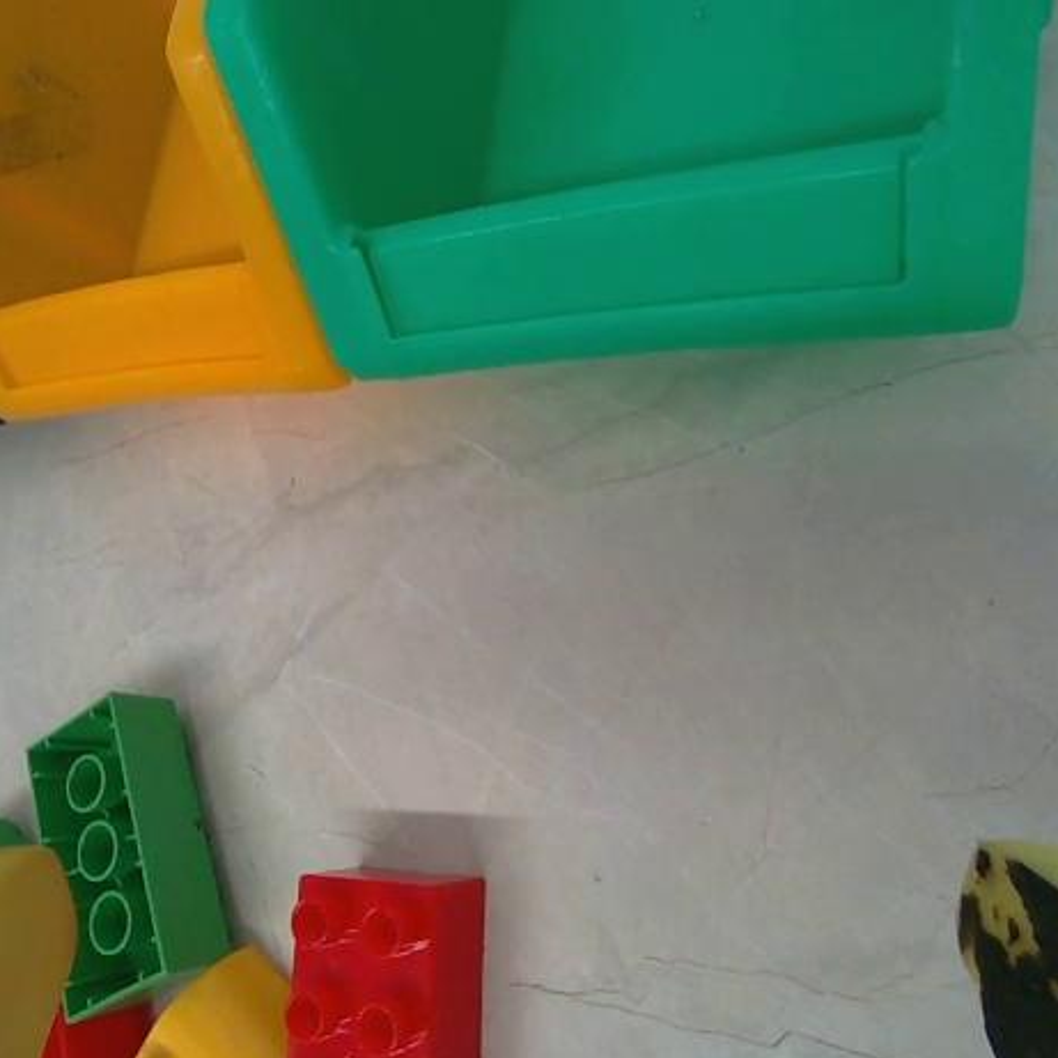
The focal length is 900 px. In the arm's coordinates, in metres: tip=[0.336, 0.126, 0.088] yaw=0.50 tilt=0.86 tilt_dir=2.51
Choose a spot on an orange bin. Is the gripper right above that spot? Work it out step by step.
Orange bin: at (53, 207)
Going straight down, the gripper lands at: (708, 866)
Gap right in the image ≈ -0.158 m
Gap up in the image ≈ 0.172 m
Image right, in the arm's axes = (cos(yaw), sin(yaw)) = (cos(0.50), sin(0.50)) = (0.878, 0.479)
Image up, in the arm's axes = (-sin(yaw), cos(yaw)) = (-0.479, 0.878)
Move = gap right × image right + gap up × image up = -0.158 × (0.878, 0.479) + 0.172 × (-0.479, 0.878) = (-0.221, 0.075) m
Goal = tip + move = (0.336, 0.126) + (-0.221, 0.075) = (0.115, 0.201) m
Length of the move = √((-0.221)² + 0.075²) = 0.233 m
Lined up (within 0.02 m)? 0.233 ≥ 0.02, so no
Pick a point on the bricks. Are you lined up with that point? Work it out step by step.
Bricks: at (127, 852)
Going straight down, the gripper lands at: (708, 866)
Gap right in the image ≈ -0.125 m
Gap up in the image ≈ 0.002 m
Image right, in the arm's axes = (cos(yaw), sin(yaw)) = (cos(0.50), sin(0.50)) = (0.878, 0.479)
Image up, in the arm's axes = (-sin(yaw), cos(yaw)) = (-0.479, 0.878)
Move = gap right × image right + gap up × image up = -0.125 × (0.878, 0.479) + 0.002 × (-0.479, 0.878) = (-0.111, -0.058) m
Goal = tip + move = (0.336, 0.126) + (-0.111, -0.058) = (0.225, 0.068) m
Length of the move = √((-0.111)² + (-0.058)²) = 0.125 m
Lined up (within 0.02 m)? 0.125 ≥ 0.02, so no
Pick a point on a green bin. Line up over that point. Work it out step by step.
Green bin: at (694, 255)
Going straight down, the gripper lands at: (708, 866)
Gap right in the image ≈ 0.016 m
Gap up in the image ≈ 0.092 m
Image right, in the arm's axes = (cos(yaw), sin(yaw)) = (cos(0.50), sin(0.50)) = (0.878, 0.479)
Image up, in the arm's axes = (-sin(yaw), cos(yaw)) = (-0.479, 0.878)
Move = gap right × image right + gap up × image up = 0.016 × (0.878, 0.479) + 0.092 × (-0.479, 0.878) = (-0.030, 0.088) m
Goal = tip + move = (0.336, 0.126) + (-0.030, 0.088) = (0.306, 0.214) m
Length of the move = √((-0.030)² + 0.088²) = 0.093 m
Lined up already (within 0.02 m)? 0.093 ≥ 0.02, so no
